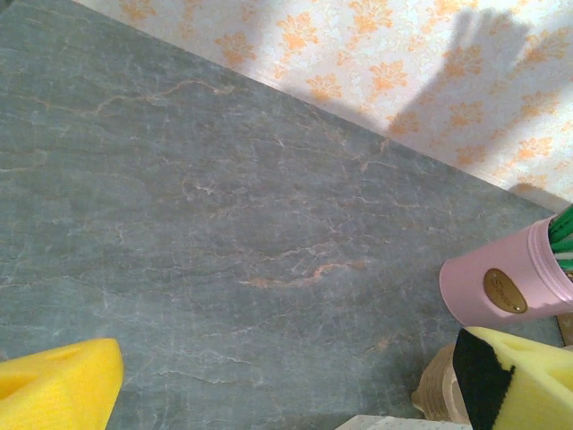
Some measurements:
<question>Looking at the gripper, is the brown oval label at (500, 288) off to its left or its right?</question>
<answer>right</answer>
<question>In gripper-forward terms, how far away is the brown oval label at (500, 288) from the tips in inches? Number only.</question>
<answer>10.5</answer>
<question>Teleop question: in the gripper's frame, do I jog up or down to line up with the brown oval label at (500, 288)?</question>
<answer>down</answer>
